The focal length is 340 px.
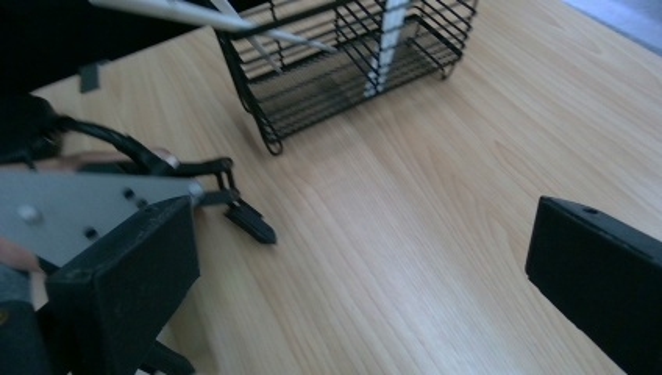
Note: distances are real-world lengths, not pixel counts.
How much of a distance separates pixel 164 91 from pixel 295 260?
24.6 centimetres

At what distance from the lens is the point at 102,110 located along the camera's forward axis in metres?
0.357

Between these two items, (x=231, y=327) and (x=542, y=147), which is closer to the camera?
(x=231, y=327)

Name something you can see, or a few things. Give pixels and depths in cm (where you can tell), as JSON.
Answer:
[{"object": "white utensils", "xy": [234, 19], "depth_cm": 18.2}, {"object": "wire basket", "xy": [344, 71]}]

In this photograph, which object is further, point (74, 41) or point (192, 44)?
point (74, 41)

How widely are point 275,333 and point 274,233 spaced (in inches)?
2.70

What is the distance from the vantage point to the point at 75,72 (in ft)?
3.450

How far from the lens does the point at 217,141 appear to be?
12.71 inches

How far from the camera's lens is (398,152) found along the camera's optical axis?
301 mm

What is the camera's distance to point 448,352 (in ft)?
0.708

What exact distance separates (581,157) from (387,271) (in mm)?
196

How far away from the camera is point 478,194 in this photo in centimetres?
27.3

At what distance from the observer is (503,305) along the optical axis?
22.8 cm

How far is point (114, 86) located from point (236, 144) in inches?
6.94

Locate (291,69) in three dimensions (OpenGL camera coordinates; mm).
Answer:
(-41, 124, -359)

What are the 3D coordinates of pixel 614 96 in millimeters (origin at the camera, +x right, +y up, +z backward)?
(269, 86, -319)

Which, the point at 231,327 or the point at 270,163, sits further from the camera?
the point at 270,163

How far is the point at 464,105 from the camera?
1.064ft
